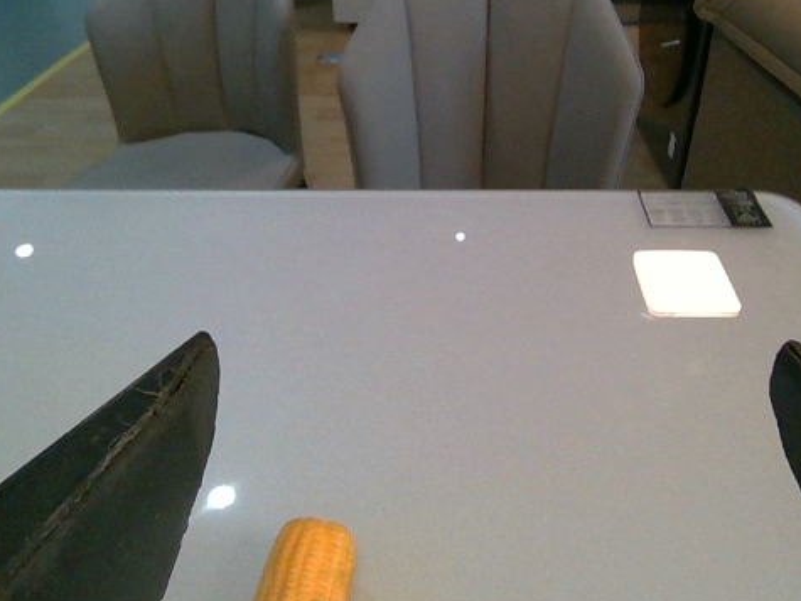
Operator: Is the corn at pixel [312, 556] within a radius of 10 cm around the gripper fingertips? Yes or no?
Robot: no
